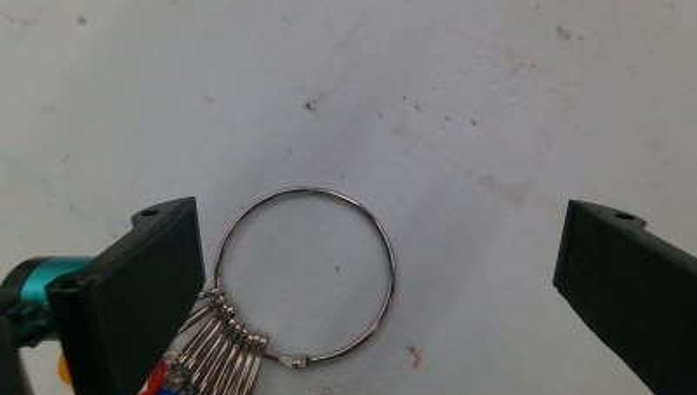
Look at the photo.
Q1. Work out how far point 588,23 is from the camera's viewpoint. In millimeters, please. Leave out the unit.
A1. 207

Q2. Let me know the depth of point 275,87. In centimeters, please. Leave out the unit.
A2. 20.7

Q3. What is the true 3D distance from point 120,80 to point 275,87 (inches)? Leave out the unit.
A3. 3.6

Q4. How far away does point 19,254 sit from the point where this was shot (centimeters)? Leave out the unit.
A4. 19.4

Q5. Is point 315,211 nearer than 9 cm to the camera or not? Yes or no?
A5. No

